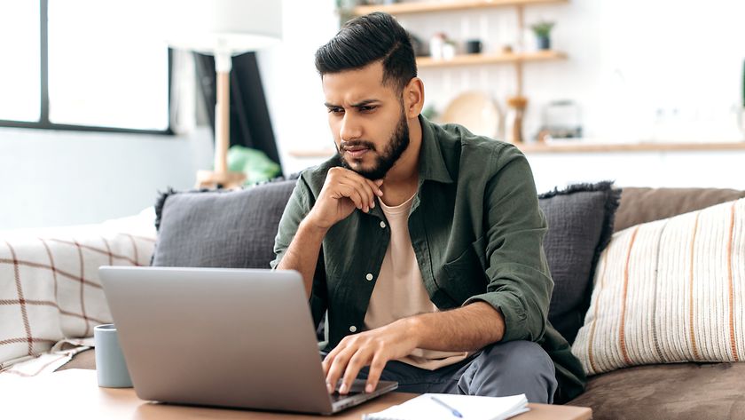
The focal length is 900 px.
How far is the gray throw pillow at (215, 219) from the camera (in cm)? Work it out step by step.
Edge pixels: (155, 205), (285, 208)
Real size ≈ 34.0 cm
Size in the image = √((285 − 155)² + (208 − 205)²) = 130 px
Depth = focal length × real size / size in the image = 900 × 34.0 / 130 = 235.4 cm
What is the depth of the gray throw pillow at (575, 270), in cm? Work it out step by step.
Edge pixels: (557, 189), (571, 343)
Real size ≈ 36.0 cm
Size in the image = √((571 − 557)² + (343 − 189)²) = 155 px
Depth = focal length × real size / size in the image = 900 × 36.0 / 155 = 209.0 cm
